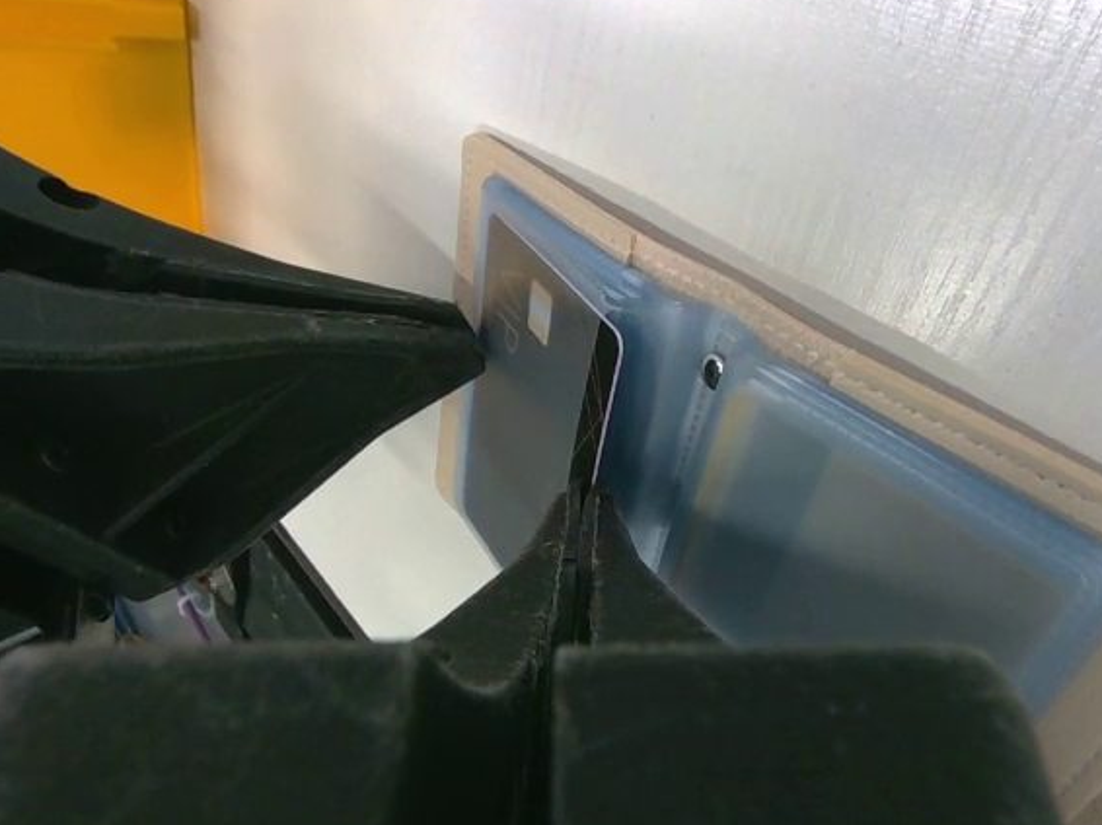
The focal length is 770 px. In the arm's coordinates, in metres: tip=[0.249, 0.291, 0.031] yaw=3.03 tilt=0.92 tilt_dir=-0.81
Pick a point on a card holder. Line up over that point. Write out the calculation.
Card holder: pixel (822, 495)
Going straight down, the gripper lands at: (650, 483)
Offset right in the image ≈ 0.046 m
Offset up in the image ≈ 0.016 m
Image right, in the arm's axes = (cos(yaw), sin(yaw)) = (cos(3.03), sin(3.03)) = (-0.994, 0.111)
Image up, in the arm's axes = (-sin(yaw), cos(yaw)) = (-0.111, -0.994)
Move = offset right × image right + offset up × image up = 0.046 × (-0.994, 0.111) + 0.016 × (-0.111, -0.994) = (-0.048, -0.011) m
New position = tip + move = (0.249, 0.291) + (-0.048, -0.011) = (0.201, 0.280) m
Length of the move = √((-0.048)² + (-0.011)²) = 0.049 m
Lined up before the move (within 0.02 m)? 0.049 ≥ 0.02, so no
